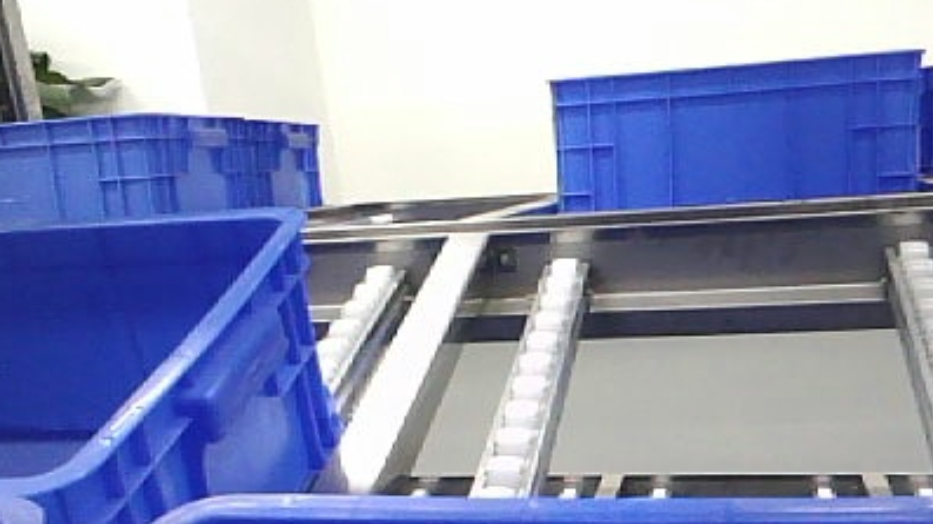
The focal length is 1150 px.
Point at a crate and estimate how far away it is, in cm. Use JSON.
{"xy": [816, 128], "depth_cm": 120.3}
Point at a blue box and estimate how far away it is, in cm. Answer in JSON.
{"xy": [74, 170], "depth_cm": 138.5}
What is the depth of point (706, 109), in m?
1.217
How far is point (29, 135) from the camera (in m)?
1.391
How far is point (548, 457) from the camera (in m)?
0.732
